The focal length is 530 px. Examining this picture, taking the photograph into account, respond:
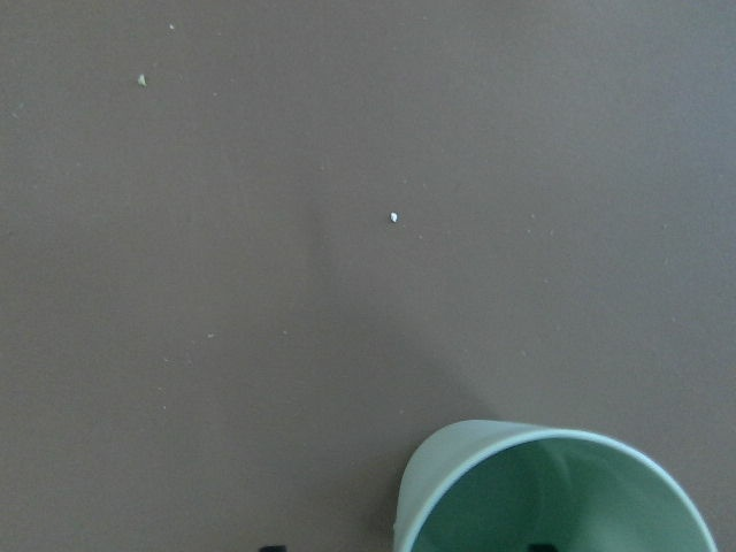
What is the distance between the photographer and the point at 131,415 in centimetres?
19.9

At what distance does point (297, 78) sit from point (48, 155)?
0.102 meters

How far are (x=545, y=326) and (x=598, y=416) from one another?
0.130 feet

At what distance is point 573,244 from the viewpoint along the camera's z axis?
0.212 metres

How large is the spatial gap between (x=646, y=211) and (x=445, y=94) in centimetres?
9.3

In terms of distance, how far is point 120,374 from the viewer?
0.658 feet

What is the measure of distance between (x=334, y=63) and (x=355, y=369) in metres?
0.123

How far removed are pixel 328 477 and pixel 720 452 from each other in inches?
5.94

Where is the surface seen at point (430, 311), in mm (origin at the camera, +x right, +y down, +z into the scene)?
(24, 12, 207)

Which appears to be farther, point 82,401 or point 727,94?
point 727,94

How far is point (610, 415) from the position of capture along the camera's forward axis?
205mm

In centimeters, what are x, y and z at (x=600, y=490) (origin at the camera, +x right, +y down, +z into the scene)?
(7.0, 6.3, 16.0)

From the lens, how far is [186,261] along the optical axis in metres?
0.206

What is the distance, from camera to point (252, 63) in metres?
0.215

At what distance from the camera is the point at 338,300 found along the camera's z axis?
0.677 feet

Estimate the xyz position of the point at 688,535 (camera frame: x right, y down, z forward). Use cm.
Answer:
(7.6, 6.1, 12.6)

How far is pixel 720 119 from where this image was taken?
0.721 feet

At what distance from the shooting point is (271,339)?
0.669 feet

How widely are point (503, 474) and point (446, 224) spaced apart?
0.317 feet
